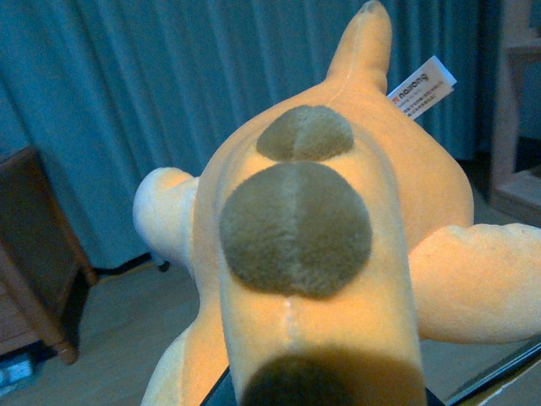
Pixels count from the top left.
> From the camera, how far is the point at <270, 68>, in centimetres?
104.5 centimeters.
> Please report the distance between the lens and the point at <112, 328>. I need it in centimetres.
93.6 centimeters.
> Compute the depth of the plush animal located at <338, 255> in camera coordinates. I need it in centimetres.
5.9 centimeters.
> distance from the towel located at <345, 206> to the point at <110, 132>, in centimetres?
No towel in this image.
